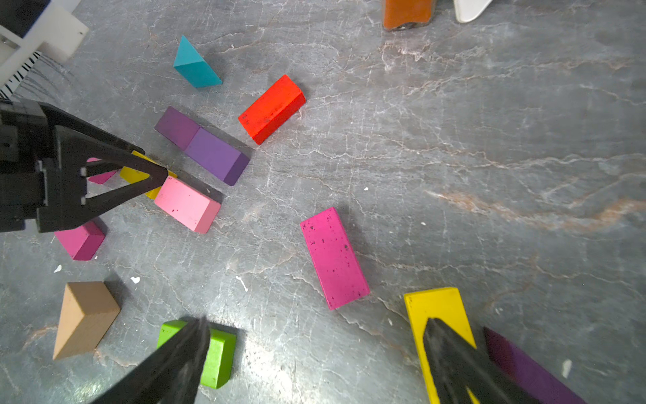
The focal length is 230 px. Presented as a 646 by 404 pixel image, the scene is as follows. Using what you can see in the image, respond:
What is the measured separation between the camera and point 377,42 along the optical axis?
21.0cm

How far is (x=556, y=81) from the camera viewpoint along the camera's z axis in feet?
0.52

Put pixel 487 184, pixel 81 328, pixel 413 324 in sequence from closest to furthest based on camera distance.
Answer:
pixel 413 324 < pixel 487 184 < pixel 81 328

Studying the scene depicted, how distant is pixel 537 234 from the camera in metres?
0.14

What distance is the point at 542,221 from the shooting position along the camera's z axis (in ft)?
0.46

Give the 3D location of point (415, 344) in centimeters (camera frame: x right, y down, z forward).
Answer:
(6.3, 8.4, 14.2)

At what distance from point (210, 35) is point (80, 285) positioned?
28.9 centimetres

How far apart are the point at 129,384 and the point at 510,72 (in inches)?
10.37

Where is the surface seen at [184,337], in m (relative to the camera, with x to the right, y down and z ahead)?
(-0.046, 0.045, 0.080)

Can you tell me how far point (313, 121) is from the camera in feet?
0.68

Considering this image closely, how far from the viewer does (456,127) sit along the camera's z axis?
17.1 centimetres

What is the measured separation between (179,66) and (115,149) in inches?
4.51

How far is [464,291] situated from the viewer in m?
0.14

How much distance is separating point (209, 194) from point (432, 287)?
0.20 meters

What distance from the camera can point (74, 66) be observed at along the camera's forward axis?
1.184ft

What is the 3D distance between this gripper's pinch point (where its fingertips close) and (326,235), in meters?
0.07

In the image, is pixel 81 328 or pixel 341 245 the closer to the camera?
pixel 341 245

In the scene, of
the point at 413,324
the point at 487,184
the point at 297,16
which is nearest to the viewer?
the point at 413,324

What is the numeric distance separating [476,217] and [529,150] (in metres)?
0.06

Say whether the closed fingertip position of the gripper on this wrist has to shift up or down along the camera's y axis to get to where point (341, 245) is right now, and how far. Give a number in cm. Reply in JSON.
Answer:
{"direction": "up", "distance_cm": 2.2}

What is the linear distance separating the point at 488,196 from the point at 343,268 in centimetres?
10.8

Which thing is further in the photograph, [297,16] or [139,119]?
[139,119]

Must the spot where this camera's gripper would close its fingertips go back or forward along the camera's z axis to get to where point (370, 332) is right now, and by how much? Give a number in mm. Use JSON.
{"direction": "forward", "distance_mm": 56}

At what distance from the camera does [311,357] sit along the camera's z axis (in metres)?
0.16

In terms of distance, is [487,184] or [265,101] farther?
[265,101]

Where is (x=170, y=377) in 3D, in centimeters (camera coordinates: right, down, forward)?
(-4.6, 5.2, 7.1)

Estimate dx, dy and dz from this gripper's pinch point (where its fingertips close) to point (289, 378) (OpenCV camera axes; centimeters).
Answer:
(-1.9, 6.5, 6.2)
